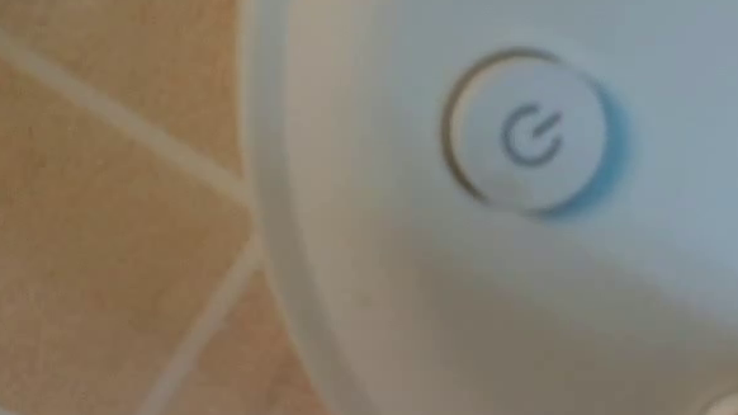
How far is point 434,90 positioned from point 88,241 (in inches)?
2.06

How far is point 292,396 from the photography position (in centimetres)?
14.8

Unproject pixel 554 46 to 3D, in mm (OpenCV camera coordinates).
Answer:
(18, -16, 110)

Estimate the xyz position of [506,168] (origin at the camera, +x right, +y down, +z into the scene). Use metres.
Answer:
(0.013, -0.004, 0.111)

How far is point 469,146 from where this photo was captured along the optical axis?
4.36 inches

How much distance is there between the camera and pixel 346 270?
115 millimetres

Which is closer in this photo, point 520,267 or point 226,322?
point 520,267

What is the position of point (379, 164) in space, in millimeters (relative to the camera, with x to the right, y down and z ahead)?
(1, -4, 112)

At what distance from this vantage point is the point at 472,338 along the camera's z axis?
11.7 cm

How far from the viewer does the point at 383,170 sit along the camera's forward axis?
0.369 ft

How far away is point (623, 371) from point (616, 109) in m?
0.03

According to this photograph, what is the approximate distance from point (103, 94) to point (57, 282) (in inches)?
0.93

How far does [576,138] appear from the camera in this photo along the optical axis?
4.38 inches

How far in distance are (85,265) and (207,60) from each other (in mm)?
29

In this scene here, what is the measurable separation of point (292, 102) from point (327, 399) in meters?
0.03

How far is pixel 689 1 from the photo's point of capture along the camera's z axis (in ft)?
0.36

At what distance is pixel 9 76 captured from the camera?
135 millimetres

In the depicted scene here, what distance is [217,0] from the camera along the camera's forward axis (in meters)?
0.14

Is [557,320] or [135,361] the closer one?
[557,320]

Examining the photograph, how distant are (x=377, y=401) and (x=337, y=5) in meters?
0.04

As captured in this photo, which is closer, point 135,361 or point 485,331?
point 485,331
